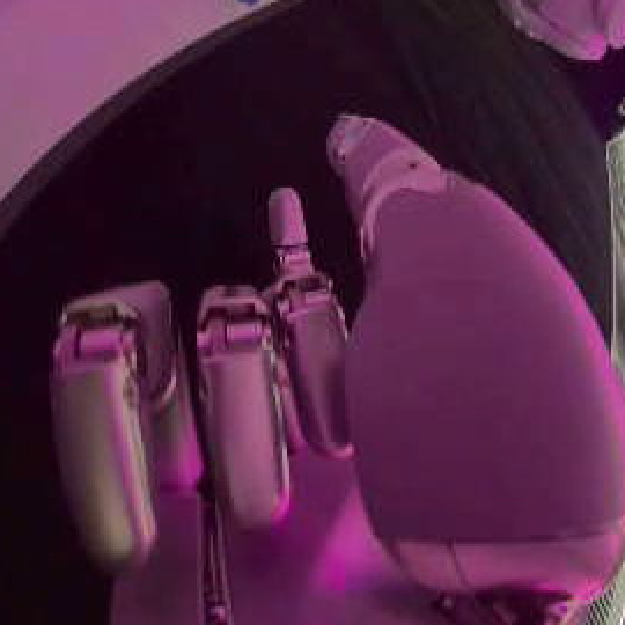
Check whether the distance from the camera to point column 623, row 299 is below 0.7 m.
Nope.
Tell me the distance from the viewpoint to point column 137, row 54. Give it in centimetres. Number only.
18.6
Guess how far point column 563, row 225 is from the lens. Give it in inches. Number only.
41.6
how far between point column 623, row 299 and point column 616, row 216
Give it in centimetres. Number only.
59.8
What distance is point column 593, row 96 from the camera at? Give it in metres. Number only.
1.621
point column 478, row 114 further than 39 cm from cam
Yep.
